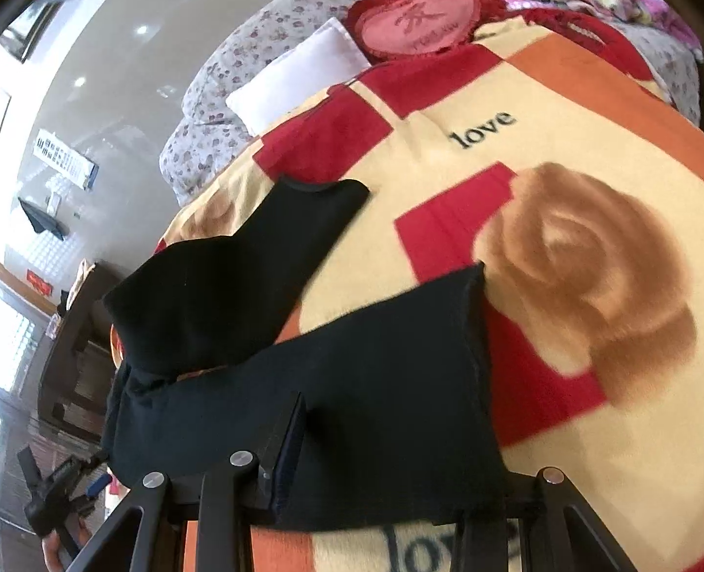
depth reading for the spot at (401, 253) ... 18 cm
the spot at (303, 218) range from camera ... 24 cm
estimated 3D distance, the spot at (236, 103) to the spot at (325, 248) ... 81 cm
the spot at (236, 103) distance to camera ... 74 cm
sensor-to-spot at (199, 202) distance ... 47 cm
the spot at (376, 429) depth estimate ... 11 cm
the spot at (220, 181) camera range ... 45 cm
